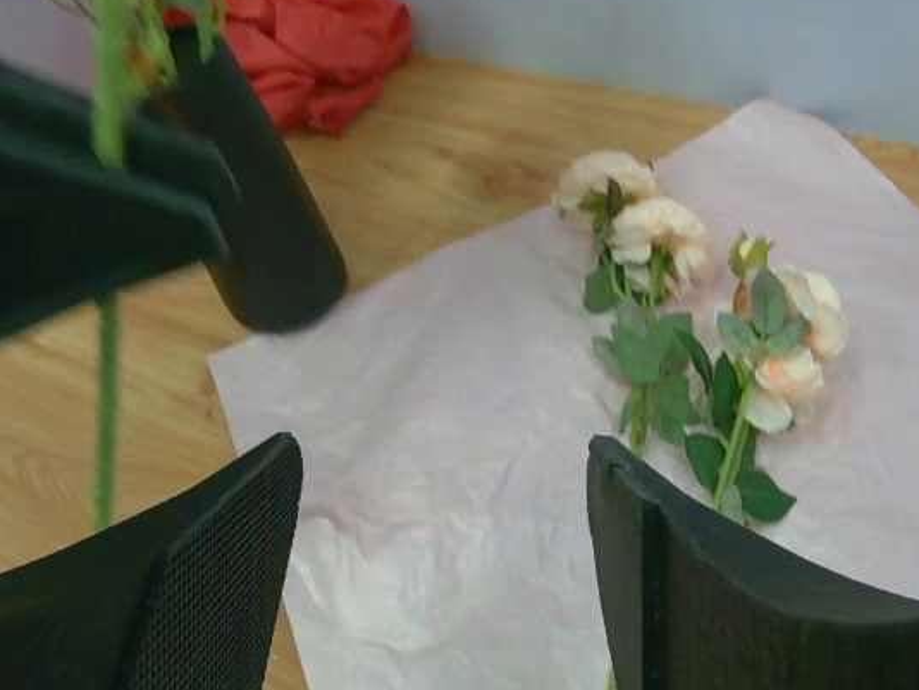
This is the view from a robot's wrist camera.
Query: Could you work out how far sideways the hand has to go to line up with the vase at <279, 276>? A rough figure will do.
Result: My estimate is 5in left.
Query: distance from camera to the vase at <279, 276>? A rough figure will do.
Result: The vase at <279, 276> sits about 21in away.
